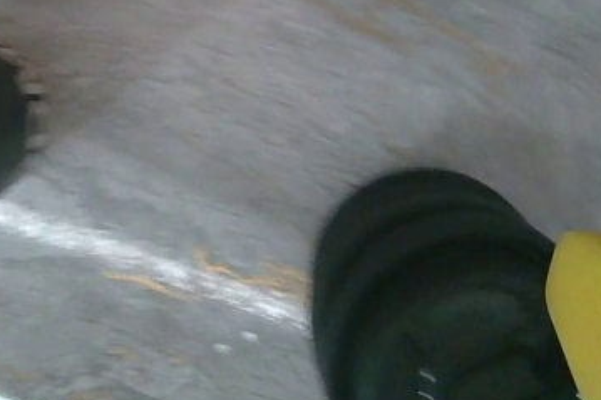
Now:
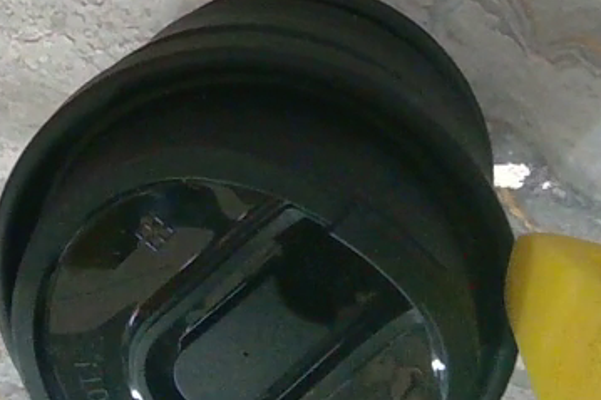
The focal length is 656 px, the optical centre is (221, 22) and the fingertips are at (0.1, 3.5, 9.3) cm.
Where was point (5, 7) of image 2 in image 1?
[261, 114]
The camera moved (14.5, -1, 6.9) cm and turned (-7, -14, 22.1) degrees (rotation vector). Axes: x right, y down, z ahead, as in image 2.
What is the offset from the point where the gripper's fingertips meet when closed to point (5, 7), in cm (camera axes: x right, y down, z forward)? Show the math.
Match in image 1: (261, 114)
Lens distortion: small
Without the rotation = (261, 114) rotated by (7, 14, -22.1) degrees = (441, -17)
Shift in x = 441 - 5 = 436 px
Pixels from centre = 441 - 221 = 220 px
Depth = (focal length × move right - pixels from centre × move ahead) / shift = (656 × 14.5 - 220 × 6.9) / 436 = (9512 - 1518) / 436 = 7994 / 436 = 18.3 cm
Right of the camera = (x - centre x) × depth / focal length = (5 - 221) × 18.3 / 656 = -6.0 cm
Down from the camera = (y - centre y) × depth / focal length = (7 - 22) × 18.3 / 656 = -0.4 cm
Offset = (right, down, depth) - fingertips = (-6.0, -0.4, 18.3) - (0.1, 3.5, 9.3) = (-6.1, -3.9, 9.0) cm
Between the fingers? no
